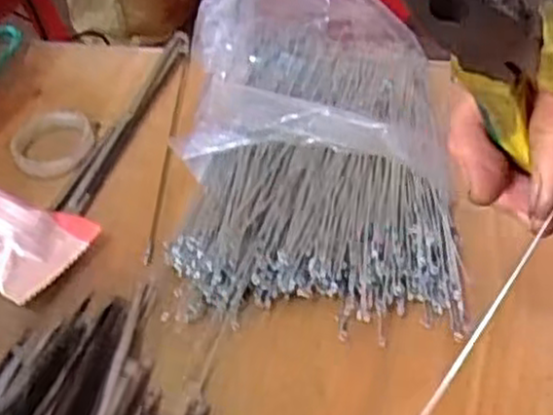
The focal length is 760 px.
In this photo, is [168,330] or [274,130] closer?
[168,330]

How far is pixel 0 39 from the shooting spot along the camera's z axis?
544mm

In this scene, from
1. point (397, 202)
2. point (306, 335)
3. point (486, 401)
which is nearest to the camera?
point (486, 401)

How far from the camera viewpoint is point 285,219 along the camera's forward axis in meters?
0.366

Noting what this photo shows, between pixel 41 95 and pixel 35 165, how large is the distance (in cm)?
7.7

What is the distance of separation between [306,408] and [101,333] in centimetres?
9.8

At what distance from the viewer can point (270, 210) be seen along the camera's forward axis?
36.7 centimetres

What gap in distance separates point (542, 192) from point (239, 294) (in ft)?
0.544

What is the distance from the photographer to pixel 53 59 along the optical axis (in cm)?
53.5

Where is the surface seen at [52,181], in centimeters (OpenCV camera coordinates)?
(-12.6, -1.5, 43.4)

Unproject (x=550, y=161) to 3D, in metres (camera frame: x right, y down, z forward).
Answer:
(0.078, -0.013, 0.213)

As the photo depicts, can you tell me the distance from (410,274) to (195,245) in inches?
3.90

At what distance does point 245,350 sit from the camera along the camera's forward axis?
13.09 inches

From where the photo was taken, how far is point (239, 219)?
36.2cm

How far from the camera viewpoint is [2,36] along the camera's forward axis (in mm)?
544

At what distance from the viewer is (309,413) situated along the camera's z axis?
1.009ft

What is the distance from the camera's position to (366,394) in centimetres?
30.9

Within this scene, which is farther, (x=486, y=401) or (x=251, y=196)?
(x=251, y=196)

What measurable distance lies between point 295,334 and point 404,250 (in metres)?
0.063

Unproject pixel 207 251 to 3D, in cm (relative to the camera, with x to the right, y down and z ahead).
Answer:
(-3.1, 2.0, 35.2)

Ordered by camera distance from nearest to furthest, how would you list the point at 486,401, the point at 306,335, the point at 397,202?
the point at 486,401, the point at 306,335, the point at 397,202

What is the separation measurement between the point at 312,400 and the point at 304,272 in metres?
0.059

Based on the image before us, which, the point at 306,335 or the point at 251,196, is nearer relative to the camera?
the point at 306,335
